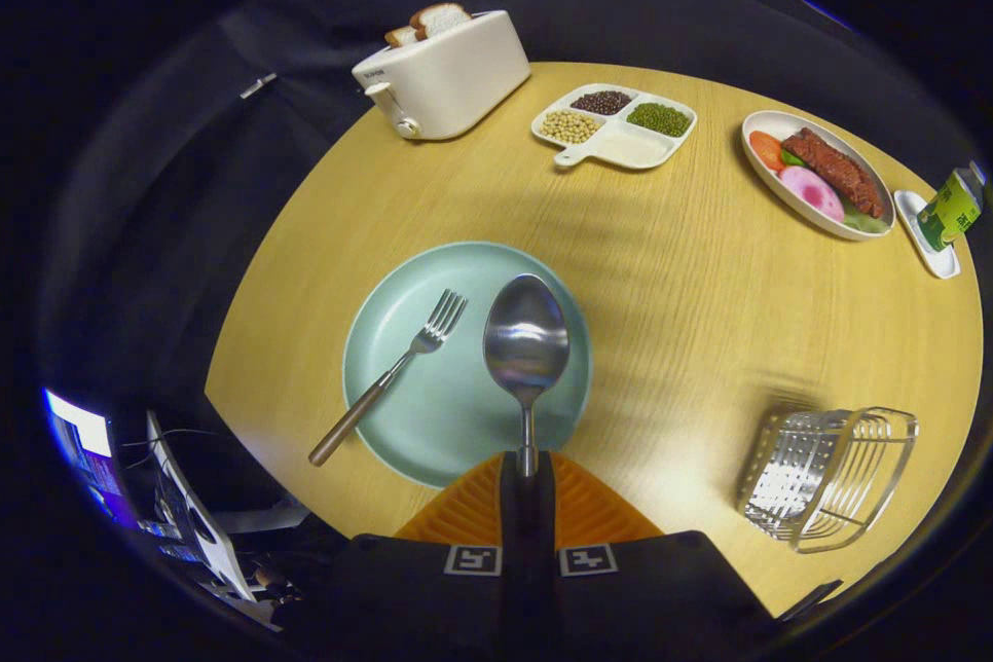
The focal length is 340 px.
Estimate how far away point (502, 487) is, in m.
0.108
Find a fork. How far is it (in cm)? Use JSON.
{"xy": [390, 374], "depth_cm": 25.0}
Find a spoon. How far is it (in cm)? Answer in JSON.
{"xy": [526, 343], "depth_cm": 15.7}
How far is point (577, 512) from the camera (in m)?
0.092
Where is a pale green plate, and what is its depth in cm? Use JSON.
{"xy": [400, 431], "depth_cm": 24.8}
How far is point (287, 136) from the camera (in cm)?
54.5
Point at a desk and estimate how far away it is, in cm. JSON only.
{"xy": [688, 282], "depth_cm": 24.0}
